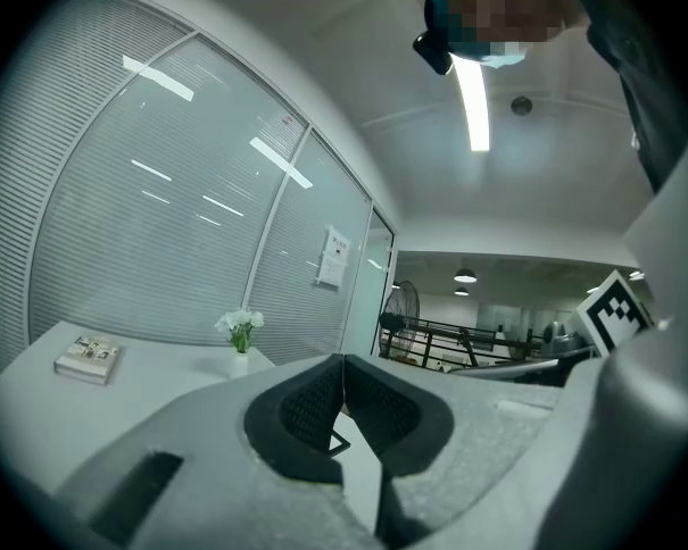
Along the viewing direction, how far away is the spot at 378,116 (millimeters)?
1446

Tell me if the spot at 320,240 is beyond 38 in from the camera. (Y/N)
Y

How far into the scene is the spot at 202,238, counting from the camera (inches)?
26.5

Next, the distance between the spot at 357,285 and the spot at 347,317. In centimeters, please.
38.0

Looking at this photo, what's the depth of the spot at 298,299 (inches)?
47.9

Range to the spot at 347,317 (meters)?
1.759

